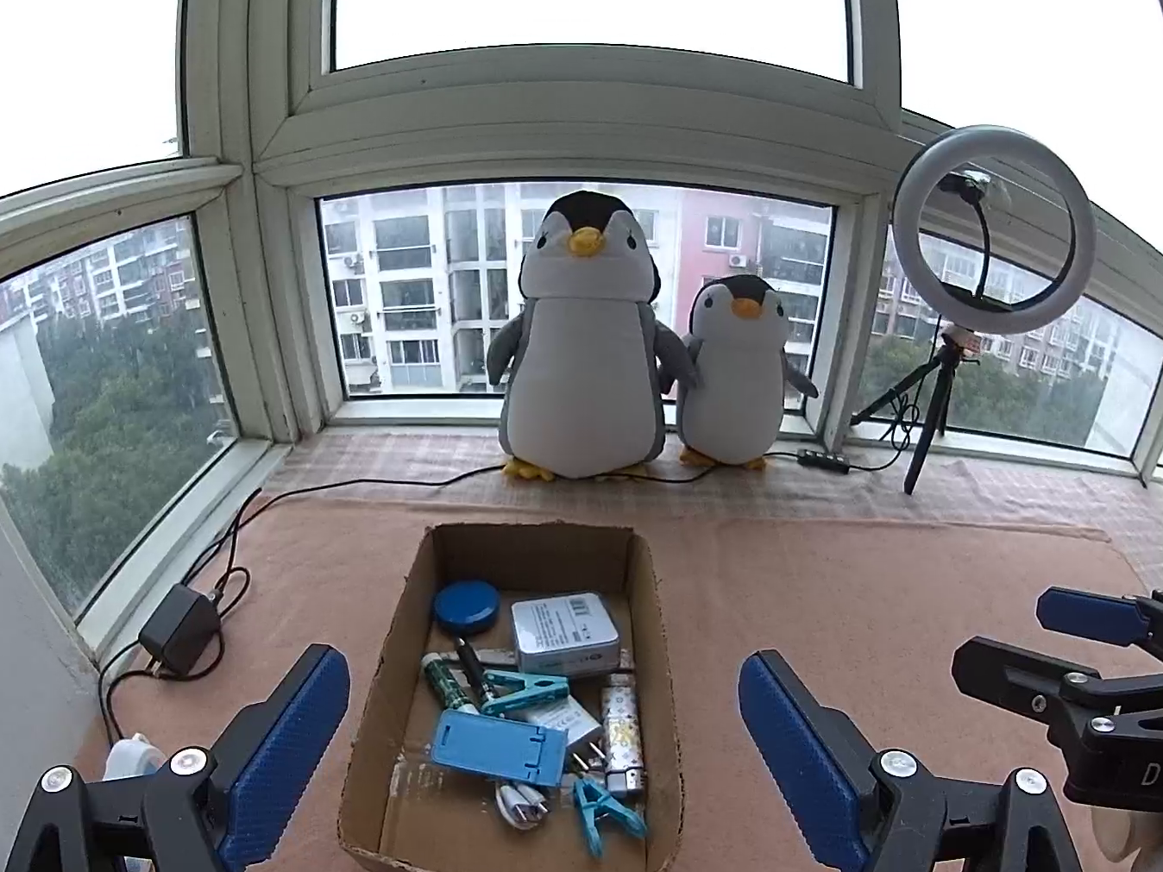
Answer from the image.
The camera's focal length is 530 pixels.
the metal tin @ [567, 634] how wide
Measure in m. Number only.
0.069

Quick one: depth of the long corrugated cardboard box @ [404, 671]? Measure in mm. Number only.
337

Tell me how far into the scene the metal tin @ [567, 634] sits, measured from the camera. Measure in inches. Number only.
13.5

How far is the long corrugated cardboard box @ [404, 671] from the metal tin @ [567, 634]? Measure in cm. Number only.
11.3

